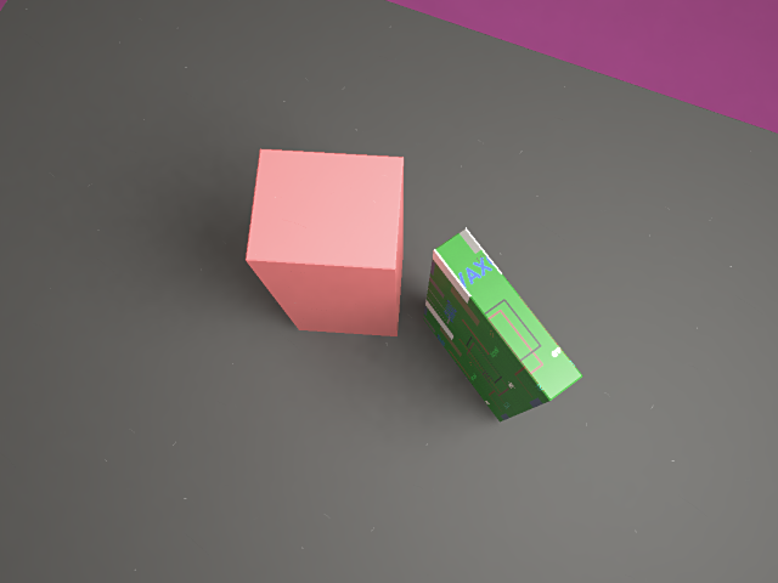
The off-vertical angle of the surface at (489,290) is 90 degrees.
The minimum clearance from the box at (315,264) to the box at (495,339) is 2.1cm.
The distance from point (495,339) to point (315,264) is 11.3cm.
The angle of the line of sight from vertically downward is 15 degrees.
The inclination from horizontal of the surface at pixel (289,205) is 0 degrees.
